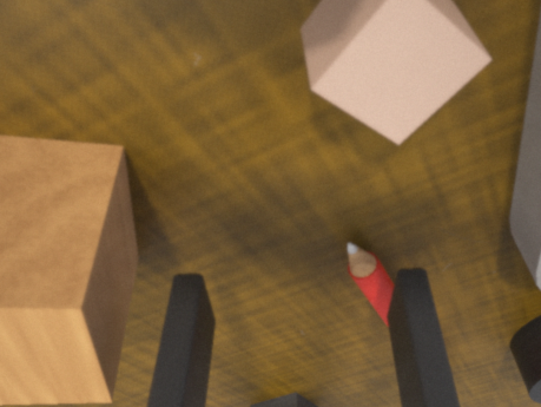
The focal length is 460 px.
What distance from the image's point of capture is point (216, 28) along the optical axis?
9.2 centimetres

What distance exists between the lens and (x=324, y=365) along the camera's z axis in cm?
20.7

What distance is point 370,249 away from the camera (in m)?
0.145

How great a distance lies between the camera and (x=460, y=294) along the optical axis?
6.58 inches

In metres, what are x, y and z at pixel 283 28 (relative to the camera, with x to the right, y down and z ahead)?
(0.003, -0.034, 0.092)

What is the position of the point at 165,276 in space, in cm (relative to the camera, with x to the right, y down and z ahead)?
(-3.4, 2.4, 15.0)

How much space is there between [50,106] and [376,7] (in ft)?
0.237

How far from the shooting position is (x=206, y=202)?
0.414ft

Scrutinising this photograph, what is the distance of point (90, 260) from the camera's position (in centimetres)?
8.9

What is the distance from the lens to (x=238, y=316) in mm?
171

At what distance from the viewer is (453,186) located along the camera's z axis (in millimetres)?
125

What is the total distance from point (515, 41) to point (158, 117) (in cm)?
7.9
